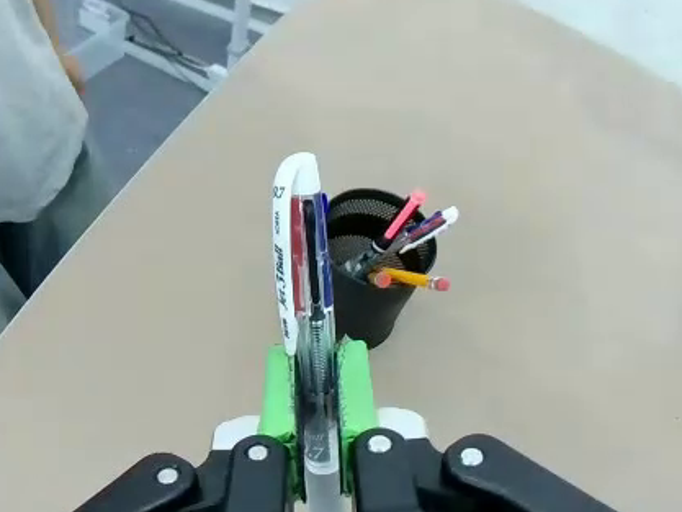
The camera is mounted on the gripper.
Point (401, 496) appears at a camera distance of 9.2 centimeters.
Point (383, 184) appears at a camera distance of 55.5 centimeters.
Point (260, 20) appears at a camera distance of 203.8 centimeters.
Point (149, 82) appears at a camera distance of 179.1 centimeters.
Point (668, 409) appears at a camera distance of 47.7 centimeters.
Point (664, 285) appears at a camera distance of 56.3 centimeters.
